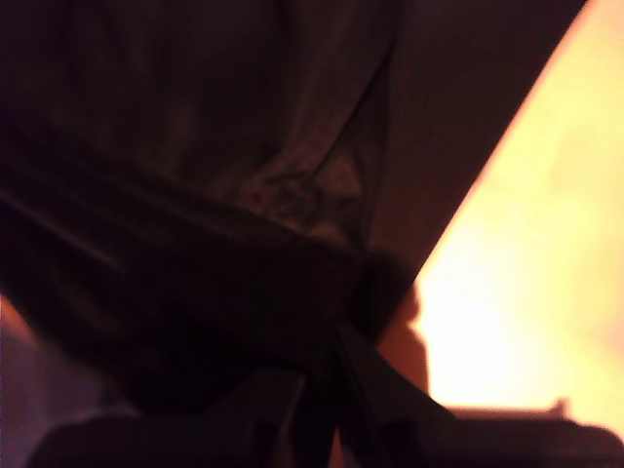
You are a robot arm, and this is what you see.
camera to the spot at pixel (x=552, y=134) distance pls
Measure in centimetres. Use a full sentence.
From where the picture was taken, the spot at pixel (x=552, y=134) is about 19.5 cm away.
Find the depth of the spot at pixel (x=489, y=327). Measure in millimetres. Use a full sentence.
The camera sees the spot at pixel (x=489, y=327) at a depth of 188 mm.
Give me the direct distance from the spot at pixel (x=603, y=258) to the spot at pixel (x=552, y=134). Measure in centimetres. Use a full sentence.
Measured point to point, the spot at pixel (x=603, y=258) and the spot at pixel (x=552, y=134) are 5.7 cm apart.
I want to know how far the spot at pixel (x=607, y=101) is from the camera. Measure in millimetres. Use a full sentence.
Seen from the camera, the spot at pixel (x=607, y=101) lies at a depth of 194 mm.
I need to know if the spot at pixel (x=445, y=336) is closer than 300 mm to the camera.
yep
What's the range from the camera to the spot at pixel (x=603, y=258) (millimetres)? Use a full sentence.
The spot at pixel (x=603, y=258) is at a depth of 185 mm.
